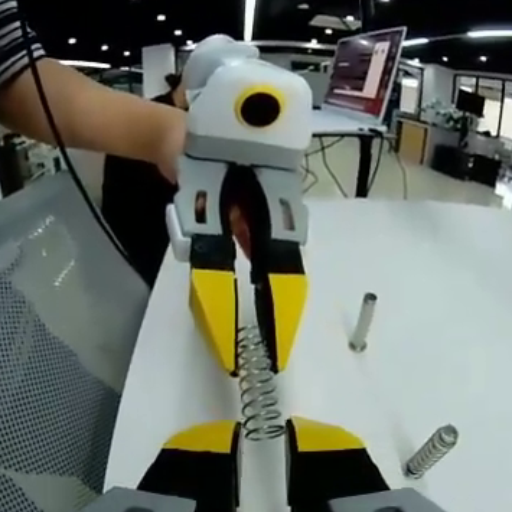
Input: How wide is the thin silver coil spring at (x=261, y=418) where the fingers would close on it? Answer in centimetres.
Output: 1.5
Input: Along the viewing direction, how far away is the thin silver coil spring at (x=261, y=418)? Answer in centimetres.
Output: 12.0
